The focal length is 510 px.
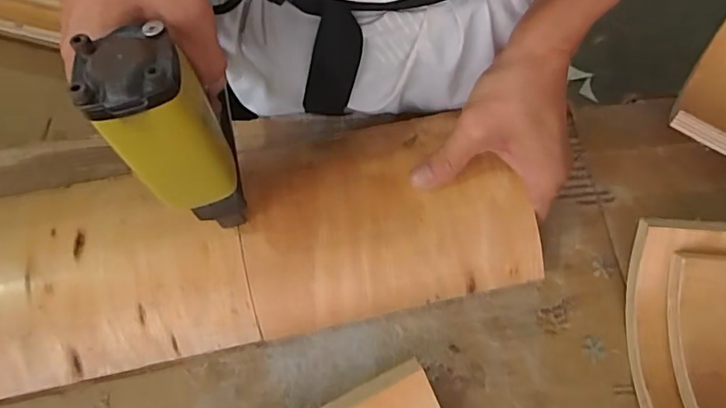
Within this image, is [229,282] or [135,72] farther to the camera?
[229,282]

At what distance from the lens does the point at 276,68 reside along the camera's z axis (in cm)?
37.2

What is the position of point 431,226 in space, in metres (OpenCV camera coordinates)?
(0.047, 0.016, 0.346)

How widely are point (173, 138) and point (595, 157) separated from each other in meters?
0.321

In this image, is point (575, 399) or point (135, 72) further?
point (575, 399)

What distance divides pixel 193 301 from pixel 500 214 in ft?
0.698

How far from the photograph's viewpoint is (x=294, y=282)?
13.38 inches

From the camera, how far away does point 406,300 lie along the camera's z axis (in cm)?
34.6

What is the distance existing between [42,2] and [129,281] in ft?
4.798

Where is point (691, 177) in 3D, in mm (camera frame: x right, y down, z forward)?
(264, -22, 399)

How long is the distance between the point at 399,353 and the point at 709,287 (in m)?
0.206

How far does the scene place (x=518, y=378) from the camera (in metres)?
0.335

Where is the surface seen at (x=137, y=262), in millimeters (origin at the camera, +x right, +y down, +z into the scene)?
(-146, 38, 340)

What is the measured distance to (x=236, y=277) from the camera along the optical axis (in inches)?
13.39

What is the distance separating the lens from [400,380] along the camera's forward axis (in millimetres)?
301

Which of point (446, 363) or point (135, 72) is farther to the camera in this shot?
point (446, 363)

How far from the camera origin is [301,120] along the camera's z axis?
450 millimetres

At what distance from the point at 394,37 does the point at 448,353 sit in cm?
21.6

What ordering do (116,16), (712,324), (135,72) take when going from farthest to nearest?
(712,324) > (116,16) > (135,72)

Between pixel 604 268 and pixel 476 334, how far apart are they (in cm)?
10.8

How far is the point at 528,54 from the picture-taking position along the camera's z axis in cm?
31.2

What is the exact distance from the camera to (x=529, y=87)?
317mm

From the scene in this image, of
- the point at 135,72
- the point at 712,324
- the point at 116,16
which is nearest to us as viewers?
the point at 135,72
